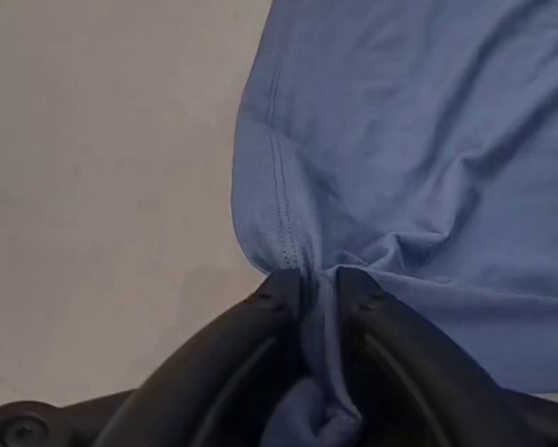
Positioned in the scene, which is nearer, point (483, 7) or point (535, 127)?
point (535, 127)

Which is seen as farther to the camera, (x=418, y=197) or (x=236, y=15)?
(x=236, y=15)

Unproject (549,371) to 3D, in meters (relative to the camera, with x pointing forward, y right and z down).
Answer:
(0.159, 0.122, 0.080)

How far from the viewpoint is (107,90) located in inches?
10.80

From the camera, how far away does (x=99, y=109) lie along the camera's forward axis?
0.267 m

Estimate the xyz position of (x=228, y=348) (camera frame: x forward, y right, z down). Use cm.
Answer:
(8.3, -1.1, 2.7)

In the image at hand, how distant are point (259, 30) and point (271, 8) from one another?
0.030 m

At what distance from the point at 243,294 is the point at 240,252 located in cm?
2.3

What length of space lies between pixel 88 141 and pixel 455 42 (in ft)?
0.931

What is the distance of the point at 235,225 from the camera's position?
20.3cm

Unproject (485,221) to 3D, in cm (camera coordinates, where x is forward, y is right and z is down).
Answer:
(21.0, 11.5, 0.4)

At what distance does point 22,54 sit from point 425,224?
361mm

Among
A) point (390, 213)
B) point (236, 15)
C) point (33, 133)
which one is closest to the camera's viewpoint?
point (390, 213)

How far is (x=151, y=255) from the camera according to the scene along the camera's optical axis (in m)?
0.220

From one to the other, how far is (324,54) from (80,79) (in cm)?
19.4

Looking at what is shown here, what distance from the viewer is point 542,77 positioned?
0.246 metres

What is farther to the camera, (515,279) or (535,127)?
(535,127)

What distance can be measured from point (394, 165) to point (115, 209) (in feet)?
0.553

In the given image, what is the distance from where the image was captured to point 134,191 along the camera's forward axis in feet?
0.779

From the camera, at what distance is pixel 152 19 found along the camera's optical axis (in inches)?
12.05

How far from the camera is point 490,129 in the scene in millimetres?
231

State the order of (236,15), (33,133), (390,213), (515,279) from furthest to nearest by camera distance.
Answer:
(236,15)
(33,133)
(390,213)
(515,279)

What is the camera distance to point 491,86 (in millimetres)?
248
